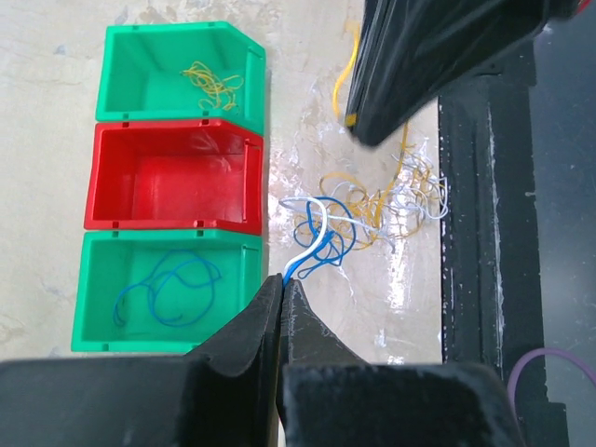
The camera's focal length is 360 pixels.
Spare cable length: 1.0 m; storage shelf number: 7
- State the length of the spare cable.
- The spare cable is 1.0 m long.
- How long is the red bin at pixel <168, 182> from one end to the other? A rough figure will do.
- roughly 0.18 metres
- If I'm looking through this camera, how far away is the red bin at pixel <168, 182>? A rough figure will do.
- roughly 0.46 metres
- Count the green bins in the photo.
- There are two green bins.
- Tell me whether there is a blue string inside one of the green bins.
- Yes, there is.
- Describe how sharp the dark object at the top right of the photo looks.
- It looks blurry and out of focus.
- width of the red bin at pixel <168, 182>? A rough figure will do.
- roughly 0.12 metres
